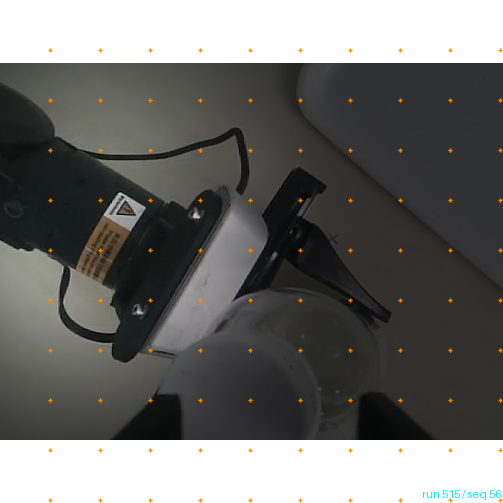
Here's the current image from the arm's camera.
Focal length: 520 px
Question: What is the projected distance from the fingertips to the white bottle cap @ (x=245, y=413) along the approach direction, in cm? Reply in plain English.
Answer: The gripper's remaining advance to be level with the white bottle cap @ (x=245, y=413) is 0.5 cm.

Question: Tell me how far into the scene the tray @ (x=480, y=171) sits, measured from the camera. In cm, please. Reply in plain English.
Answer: The distance from the camera to the tray @ (x=480, y=171) is 33.3 cm.

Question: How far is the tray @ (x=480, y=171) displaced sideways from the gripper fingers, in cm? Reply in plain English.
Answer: Measured left/right from the fingertips, the tray @ (x=480, y=171) sits 13.7 cm right.

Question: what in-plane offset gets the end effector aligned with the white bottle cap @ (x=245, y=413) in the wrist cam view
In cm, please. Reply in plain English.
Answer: For a straight-on approach to the white bottle cap @ (x=245, y=413), shift the end effector 0.6 cm left and 0.2 cm up.

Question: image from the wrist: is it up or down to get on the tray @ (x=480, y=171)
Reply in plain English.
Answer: Seen from the hand camera, aiming at the tray @ (x=480, y=171) calls for a shift up.

